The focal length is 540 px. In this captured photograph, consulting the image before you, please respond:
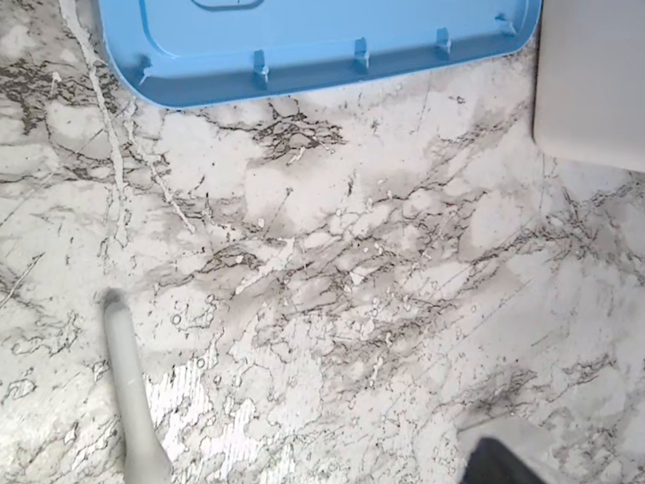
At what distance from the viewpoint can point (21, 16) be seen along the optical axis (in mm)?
206

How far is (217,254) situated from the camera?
0.982 feet

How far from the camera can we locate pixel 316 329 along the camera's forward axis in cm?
36.0

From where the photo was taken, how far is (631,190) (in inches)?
23.38

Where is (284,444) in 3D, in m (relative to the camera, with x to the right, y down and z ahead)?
(-0.029, 0.118, 0.361)

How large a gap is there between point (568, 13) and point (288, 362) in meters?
0.318

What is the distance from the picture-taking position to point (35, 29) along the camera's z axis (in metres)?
0.211

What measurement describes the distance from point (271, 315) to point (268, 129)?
10.5 centimetres

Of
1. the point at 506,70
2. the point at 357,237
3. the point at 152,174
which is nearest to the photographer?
the point at 152,174

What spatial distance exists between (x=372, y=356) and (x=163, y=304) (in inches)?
6.63

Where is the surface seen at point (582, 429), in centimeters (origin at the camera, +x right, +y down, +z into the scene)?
(24.0, 16.3, 61.3)

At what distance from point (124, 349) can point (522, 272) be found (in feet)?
1.152

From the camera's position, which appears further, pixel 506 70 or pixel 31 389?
pixel 506 70

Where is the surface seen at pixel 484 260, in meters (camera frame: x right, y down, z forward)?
(0.119, 0.010, 0.460)

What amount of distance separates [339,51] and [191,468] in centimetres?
24.4

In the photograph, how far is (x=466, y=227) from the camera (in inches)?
17.30

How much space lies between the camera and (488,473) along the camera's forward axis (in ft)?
0.308

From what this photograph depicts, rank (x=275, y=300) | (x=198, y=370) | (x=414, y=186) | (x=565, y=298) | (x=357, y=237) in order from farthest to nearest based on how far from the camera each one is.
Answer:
(x=565, y=298), (x=414, y=186), (x=357, y=237), (x=275, y=300), (x=198, y=370)

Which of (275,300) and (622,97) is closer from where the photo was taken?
(275,300)

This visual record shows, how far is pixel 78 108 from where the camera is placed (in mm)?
231

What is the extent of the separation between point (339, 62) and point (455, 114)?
11.8 cm

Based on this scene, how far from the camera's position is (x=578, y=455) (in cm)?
61.9

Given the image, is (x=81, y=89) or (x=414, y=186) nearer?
(x=81, y=89)
